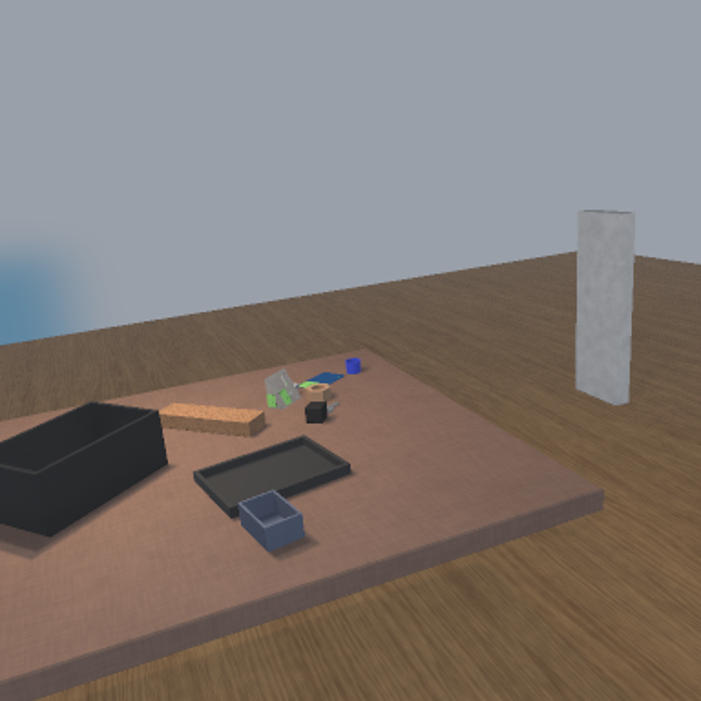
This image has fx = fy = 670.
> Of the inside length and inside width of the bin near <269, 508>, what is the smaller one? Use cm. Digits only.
4.1
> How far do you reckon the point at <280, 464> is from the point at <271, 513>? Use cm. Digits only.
13.1
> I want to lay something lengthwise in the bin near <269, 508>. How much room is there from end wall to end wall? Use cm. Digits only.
6.6
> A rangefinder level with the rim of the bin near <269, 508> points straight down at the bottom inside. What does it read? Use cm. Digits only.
2.7
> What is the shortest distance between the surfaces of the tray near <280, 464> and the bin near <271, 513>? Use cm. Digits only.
2.2
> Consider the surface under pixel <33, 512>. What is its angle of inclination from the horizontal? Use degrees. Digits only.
90
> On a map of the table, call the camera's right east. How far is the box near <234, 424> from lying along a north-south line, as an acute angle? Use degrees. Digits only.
65
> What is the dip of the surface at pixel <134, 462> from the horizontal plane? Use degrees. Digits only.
90
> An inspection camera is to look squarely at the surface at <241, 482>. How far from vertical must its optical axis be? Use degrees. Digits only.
0
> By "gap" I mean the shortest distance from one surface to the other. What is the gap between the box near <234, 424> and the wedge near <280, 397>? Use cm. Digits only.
6.7
